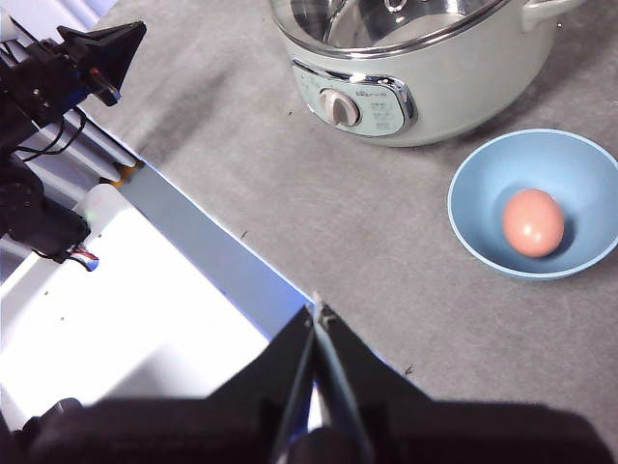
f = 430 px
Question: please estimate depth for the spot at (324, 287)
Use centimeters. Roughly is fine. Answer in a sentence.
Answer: Looking through the camera, the spot at (324, 287) is about 41 centimeters away.

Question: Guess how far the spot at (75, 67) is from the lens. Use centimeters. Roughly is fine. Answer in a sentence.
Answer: The spot at (75, 67) has a depth from the camera of 42 centimeters.

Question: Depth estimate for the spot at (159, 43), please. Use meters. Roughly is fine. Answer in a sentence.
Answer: From the viewpoint of this photo, the spot at (159, 43) is 0.66 meters away.

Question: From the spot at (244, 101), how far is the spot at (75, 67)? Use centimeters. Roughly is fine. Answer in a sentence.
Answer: The distance separating the spot at (244, 101) and the spot at (75, 67) is roughly 19 centimeters.

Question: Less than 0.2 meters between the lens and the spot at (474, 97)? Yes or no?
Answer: No.

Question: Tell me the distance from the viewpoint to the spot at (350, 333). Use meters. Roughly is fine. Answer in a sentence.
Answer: The distance between the lens and the spot at (350, 333) is 0.11 meters.

